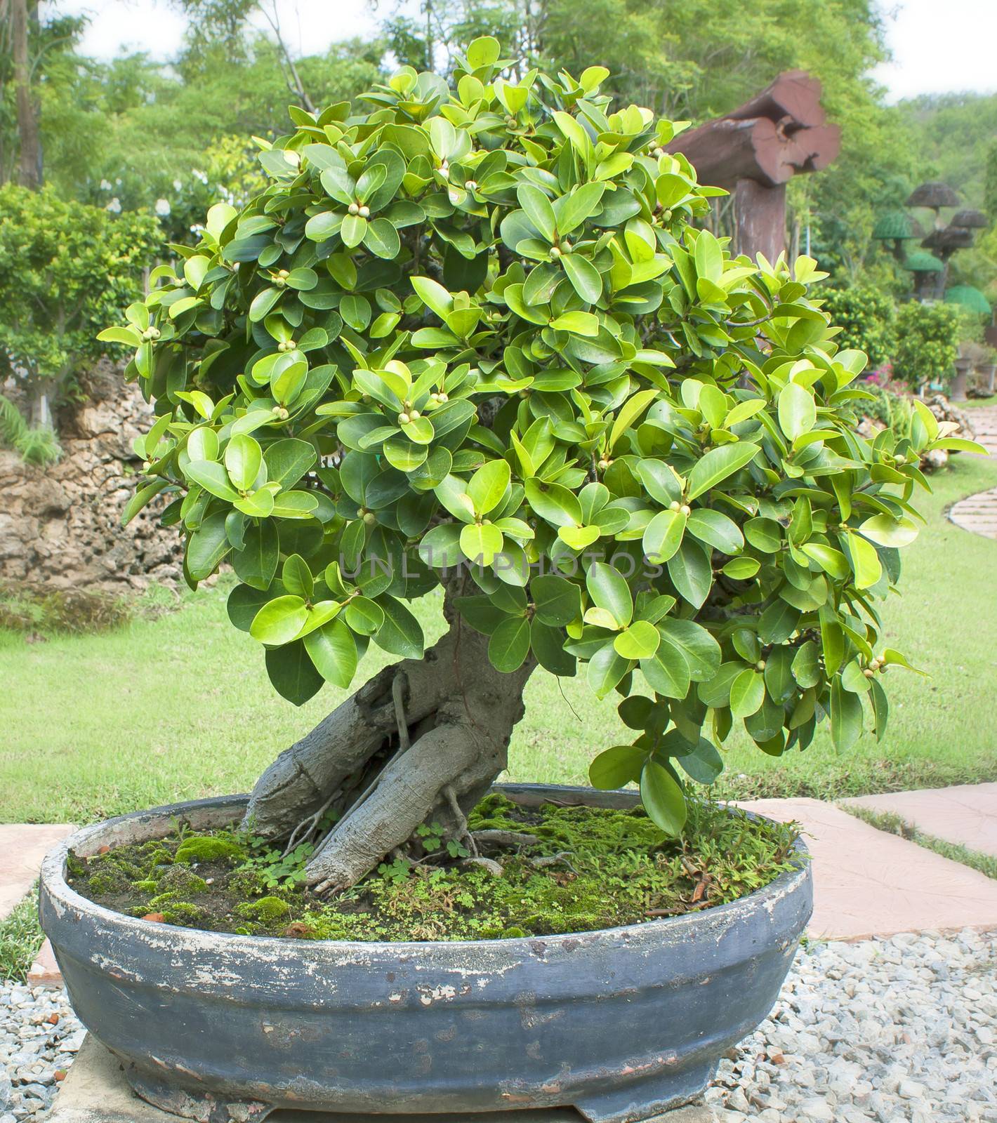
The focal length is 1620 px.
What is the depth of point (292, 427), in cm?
104.9
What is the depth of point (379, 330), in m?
1.062
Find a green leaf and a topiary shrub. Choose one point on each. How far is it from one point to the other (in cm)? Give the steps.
Green leaf: at (663, 799), depth ≈ 110.3 cm
Topiary shrub: at (512, 456), depth ≈ 102.2 cm
Difference across the image ≈ 24.9 cm
Depth difference = 110.3 - 102.2 = 8.1 cm
Straight-line distance = √(difference across the image² + depth difference²) = √(24.9² + 8.1²) = 26.2 cm
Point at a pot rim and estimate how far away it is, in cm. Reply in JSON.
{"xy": [275, 946], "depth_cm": 97.8}
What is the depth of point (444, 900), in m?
1.096
